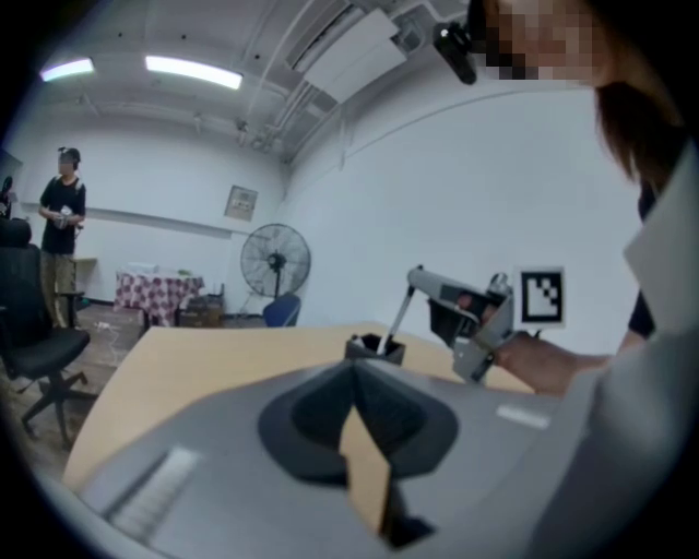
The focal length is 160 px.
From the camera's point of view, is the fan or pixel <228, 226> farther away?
pixel <228, 226>
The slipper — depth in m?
not visible
